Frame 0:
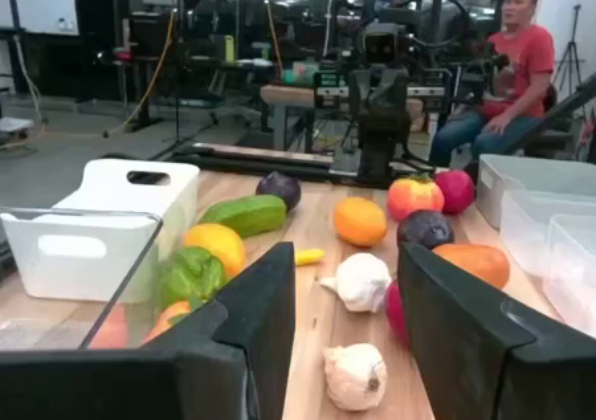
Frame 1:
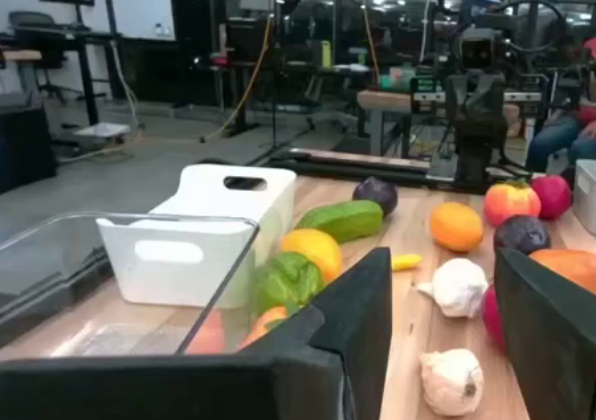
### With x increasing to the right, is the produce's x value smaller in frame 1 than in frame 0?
no

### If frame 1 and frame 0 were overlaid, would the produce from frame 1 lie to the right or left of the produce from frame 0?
right

